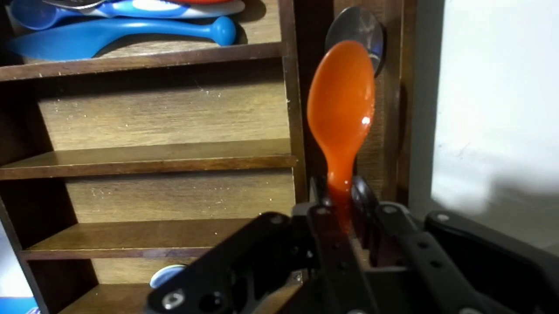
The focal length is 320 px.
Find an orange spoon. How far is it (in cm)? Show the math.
Position in the image: (340, 107)
Endpoints: (310, 129), (363, 139)
Size in the image = sqrt((363 - 310)^2 + (139 - 129)^2) = 54 px
True size ≈ 2.6 cm
Depth = focal length * true size / size in the image = 320 * 2.6 / 54 = 15.4 cm
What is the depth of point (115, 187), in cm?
28.7
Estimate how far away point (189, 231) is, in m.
0.271
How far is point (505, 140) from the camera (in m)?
0.250
